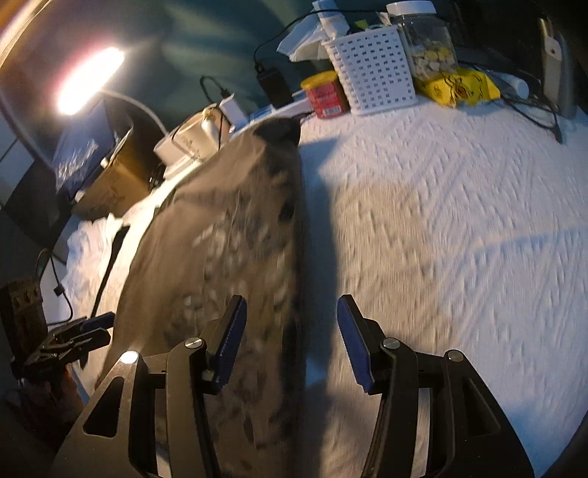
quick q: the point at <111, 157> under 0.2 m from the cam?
No
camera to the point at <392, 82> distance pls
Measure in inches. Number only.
8
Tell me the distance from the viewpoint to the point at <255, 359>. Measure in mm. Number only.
130
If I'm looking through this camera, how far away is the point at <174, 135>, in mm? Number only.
369
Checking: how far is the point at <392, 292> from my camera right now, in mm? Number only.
131
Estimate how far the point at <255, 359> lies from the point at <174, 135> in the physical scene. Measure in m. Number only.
0.42
